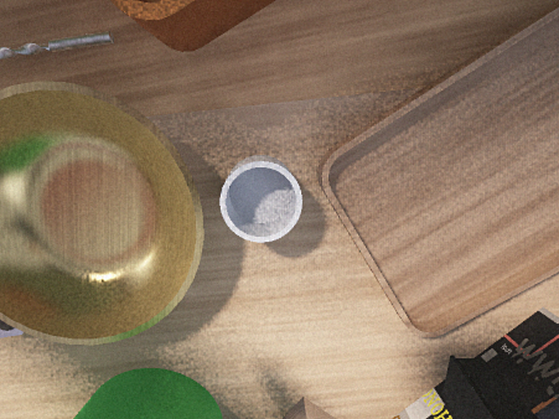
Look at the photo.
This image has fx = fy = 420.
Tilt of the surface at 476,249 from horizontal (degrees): 0
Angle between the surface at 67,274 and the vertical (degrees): 56
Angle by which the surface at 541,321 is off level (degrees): 90
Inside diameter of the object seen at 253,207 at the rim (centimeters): 2.8
